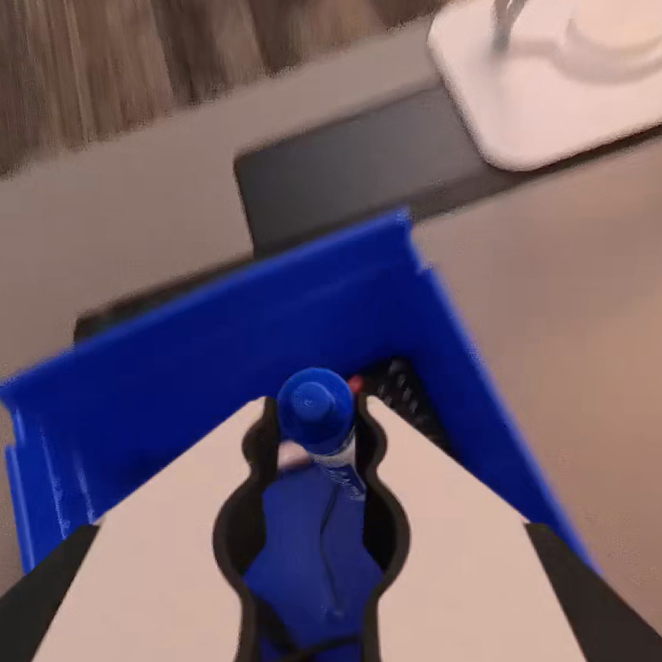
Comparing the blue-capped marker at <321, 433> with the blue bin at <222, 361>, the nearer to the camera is the blue-capped marker.
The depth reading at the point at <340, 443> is 136 mm.
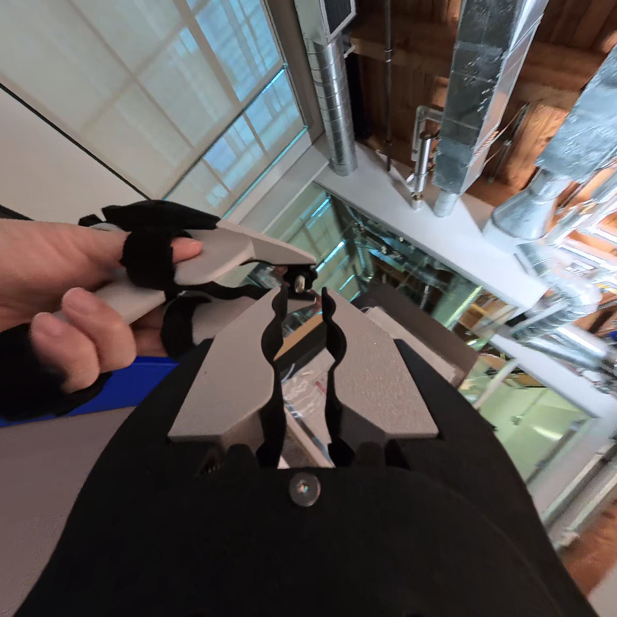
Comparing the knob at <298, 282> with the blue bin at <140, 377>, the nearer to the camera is the knob.
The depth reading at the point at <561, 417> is 3458 mm.
